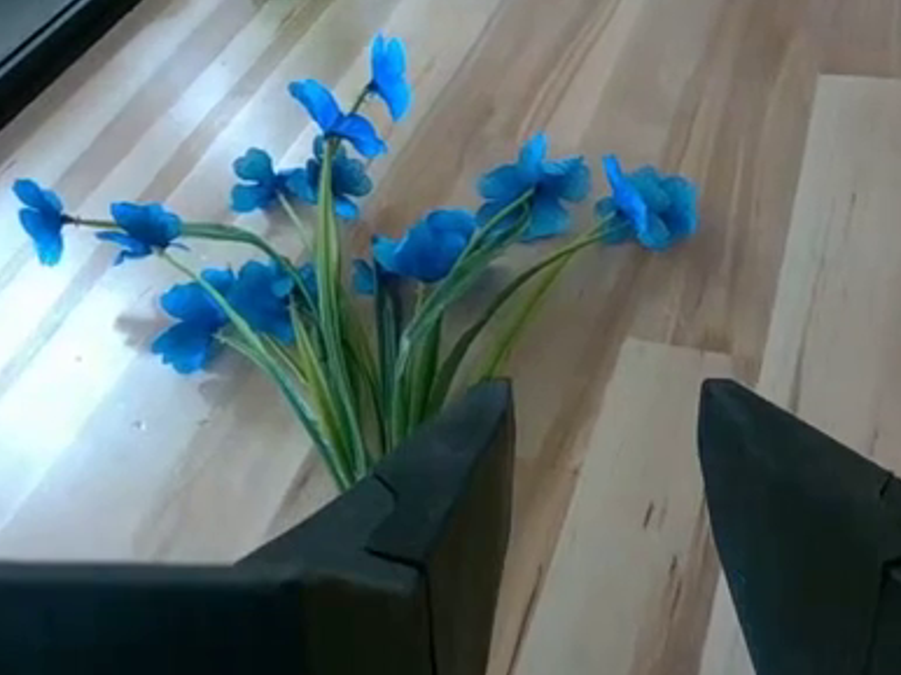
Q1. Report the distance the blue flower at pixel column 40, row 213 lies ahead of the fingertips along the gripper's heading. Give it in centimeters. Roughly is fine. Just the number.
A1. 18

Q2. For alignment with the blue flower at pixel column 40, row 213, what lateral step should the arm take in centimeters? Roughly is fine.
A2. 20 to the left

